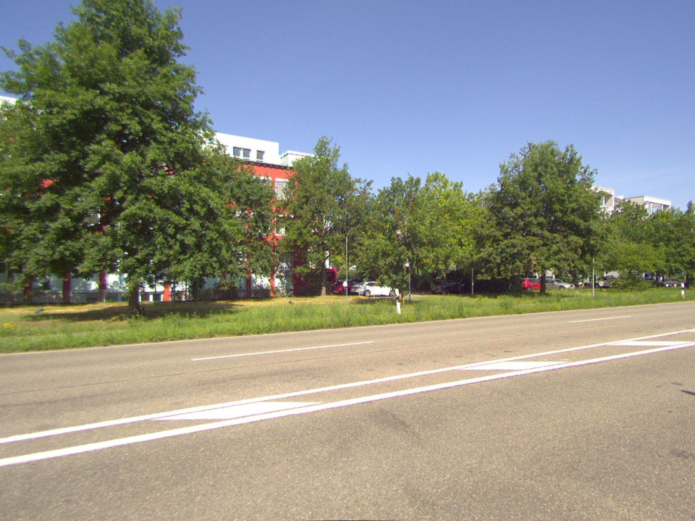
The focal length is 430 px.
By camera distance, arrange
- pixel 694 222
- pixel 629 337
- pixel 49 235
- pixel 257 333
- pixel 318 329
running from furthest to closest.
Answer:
pixel 694 222 → pixel 49 235 → pixel 318 329 → pixel 257 333 → pixel 629 337

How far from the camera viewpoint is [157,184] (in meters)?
15.4

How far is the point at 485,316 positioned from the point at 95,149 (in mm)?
14565

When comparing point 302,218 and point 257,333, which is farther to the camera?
point 302,218

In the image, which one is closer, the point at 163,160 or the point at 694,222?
the point at 163,160

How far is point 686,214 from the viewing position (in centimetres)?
4919

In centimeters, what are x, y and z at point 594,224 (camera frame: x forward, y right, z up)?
(2947, 1711, 238)

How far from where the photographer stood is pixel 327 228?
4122cm

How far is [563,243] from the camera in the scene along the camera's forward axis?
2981cm

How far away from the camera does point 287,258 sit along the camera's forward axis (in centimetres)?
4458

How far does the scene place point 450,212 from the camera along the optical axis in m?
46.9

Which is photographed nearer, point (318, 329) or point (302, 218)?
point (318, 329)

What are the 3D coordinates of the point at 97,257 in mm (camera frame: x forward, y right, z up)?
(15654, -9056, 107)

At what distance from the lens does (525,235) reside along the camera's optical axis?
103 feet

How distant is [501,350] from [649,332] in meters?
4.82

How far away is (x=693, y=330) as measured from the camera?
1029 centimetres

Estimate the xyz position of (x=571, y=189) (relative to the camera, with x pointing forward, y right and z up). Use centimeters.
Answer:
(3076, 1621, 493)

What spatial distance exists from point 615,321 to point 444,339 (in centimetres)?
666

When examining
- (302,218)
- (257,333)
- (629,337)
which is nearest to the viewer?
(629,337)

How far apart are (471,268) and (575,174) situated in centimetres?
1138

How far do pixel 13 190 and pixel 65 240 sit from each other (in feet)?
7.44

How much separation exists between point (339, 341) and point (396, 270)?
16.5 metres

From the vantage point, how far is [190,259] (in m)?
16.0
